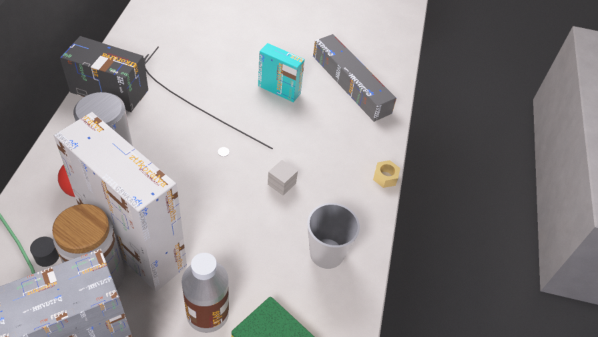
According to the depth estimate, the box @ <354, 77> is 1.085 m from the camera.
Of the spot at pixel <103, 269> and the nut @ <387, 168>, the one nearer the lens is the spot at pixel <103, 269>.
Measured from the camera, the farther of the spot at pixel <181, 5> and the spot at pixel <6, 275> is the spot at pixel <181, 5>.
